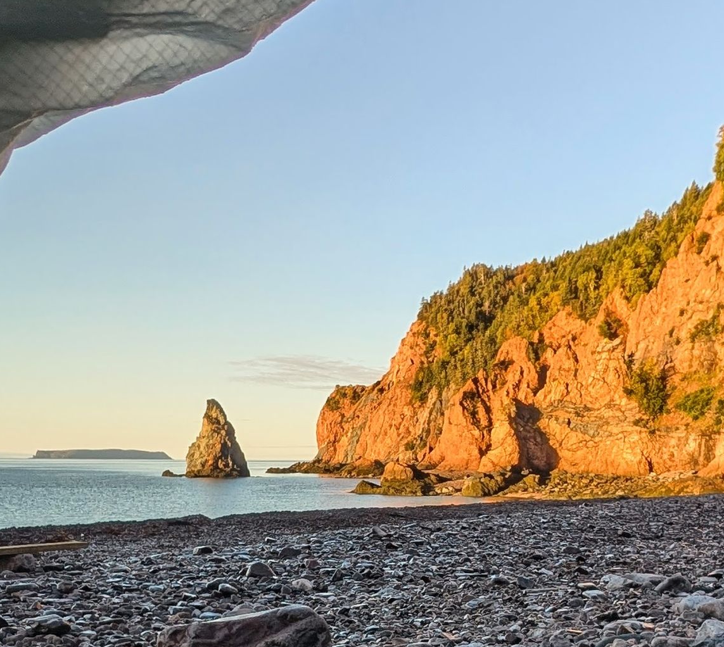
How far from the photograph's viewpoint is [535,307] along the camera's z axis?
1506 inches

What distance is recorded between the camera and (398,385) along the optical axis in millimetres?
52505

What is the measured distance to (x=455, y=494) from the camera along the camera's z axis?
33995mm

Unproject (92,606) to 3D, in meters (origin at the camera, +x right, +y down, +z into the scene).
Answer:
(-1.62, 1.68, 5.51)

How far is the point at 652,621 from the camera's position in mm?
4325

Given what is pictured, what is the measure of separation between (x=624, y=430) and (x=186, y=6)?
31.6 meters

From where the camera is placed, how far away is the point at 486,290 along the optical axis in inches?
1829

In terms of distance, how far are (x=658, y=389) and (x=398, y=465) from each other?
49.0 ft

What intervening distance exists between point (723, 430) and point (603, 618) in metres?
24.9

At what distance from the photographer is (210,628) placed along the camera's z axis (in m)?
3.27

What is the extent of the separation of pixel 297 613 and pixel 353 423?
60620 mm

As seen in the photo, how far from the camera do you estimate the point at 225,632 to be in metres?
3.25

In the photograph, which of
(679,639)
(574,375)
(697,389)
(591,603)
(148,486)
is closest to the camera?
(679,639)

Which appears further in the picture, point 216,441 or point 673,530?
point 216,441

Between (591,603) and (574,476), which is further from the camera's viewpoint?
(574,476)

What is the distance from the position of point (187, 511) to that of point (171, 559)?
2919cm

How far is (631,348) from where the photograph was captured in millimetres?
31296

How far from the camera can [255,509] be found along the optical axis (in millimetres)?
33089

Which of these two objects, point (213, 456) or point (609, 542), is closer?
point (609, 542)

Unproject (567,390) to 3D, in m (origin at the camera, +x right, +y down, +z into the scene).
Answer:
(7.69, 2.43, 34.17)

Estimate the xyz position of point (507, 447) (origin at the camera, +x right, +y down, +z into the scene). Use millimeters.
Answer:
(5688, 4797, 35904)

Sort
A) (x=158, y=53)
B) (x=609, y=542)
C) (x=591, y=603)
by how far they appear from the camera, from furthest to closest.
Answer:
(x=609, y=542) > (x=591, y=603) > (x=158, y=53)

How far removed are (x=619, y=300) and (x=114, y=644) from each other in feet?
99.7
